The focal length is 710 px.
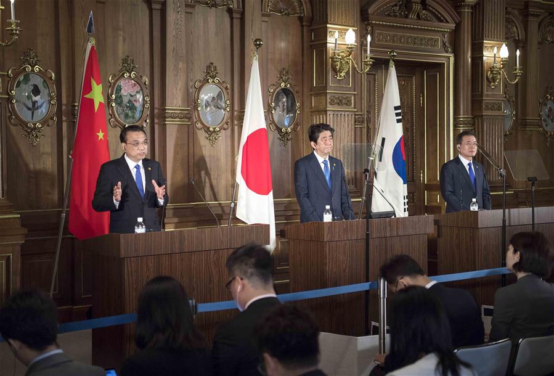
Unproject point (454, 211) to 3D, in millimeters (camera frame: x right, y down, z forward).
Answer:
(1694, 221, 6797)

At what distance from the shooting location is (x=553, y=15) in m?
10.1

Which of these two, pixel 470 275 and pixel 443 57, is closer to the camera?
pixel 470 275

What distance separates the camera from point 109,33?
654 cm

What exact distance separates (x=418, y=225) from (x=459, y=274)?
677 millimetres

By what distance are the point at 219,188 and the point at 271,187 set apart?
0.88 meters

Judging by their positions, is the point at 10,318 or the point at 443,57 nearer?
the point at 10,318

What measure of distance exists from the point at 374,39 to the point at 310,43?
2.84 ft

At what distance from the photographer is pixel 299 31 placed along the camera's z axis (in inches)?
312

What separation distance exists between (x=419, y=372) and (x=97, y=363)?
2903 millimetres

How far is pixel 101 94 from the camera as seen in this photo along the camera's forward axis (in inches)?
228

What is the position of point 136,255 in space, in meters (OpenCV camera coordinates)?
(-0.86, 0.42, 4.38)

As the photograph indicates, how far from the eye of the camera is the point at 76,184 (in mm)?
5711

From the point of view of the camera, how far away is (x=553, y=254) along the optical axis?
435 centimetres

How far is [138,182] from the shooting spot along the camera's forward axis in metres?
5.19

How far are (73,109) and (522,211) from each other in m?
4.15

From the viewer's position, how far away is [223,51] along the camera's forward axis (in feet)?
23.9

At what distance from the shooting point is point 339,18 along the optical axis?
7844 mm

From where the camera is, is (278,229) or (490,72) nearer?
(278,229)

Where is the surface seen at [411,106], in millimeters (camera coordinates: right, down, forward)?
(1728, -1046, 9117)

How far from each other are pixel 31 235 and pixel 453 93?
551 centimetres

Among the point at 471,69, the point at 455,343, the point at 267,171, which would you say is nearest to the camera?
the point at 455,343

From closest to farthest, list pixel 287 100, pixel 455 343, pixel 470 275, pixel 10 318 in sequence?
1. pixel 10 318
2. pixel 455 343
3. pixel 470 275
4. pixel 287 100
